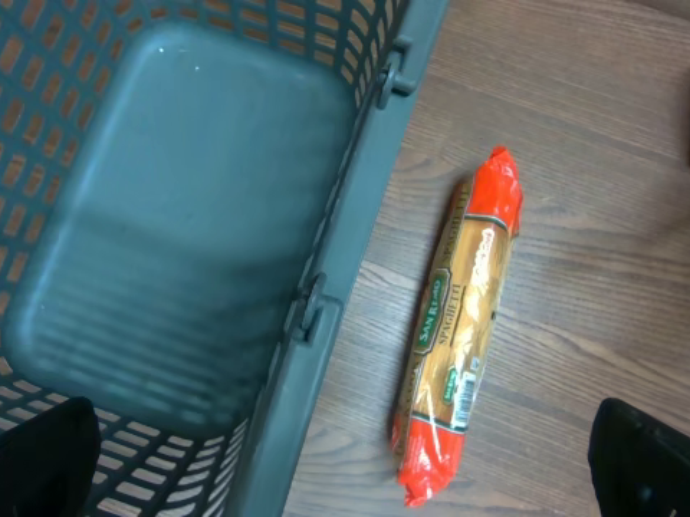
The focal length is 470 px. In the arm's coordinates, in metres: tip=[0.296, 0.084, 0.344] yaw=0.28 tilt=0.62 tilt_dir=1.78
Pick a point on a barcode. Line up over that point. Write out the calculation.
Barcode: pixel (467, 394)
Where the gripper would land: (324, 389)
Offset right in the image: about 0.128 m
Offset up in the image: about -0.026 m
Image right, in the arm's axes = (cos(yaw), sin(yaw)) = (cos(0.28), sin(0.28)) = (0.961, 0.276)
Image up, in the arm's axes = (-sin(yaw), cos(yaw)) = (-0.276, 0.961)
Move = offset right * image right + offset up * image up = 0.128 * (0.961, 0.276) + (-0.026) * (-0.276, 0.961) = (0.130, 0.010) m
New position = tip + move = (0.296, 0.084) + (0.130, 0.010) = (0.426, 0.094) m
Length of the move = sqrt(0.130^2 + 0.010^2) = 0.130 m
Already lined up (within 0.02 m)? 0.130 >= 0.02, so no
